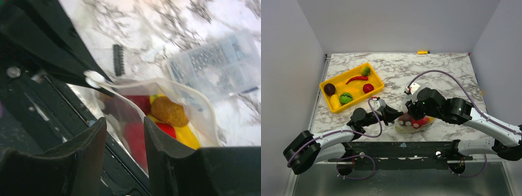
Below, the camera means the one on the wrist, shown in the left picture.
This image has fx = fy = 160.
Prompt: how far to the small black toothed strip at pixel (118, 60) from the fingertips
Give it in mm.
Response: 273 millimetres

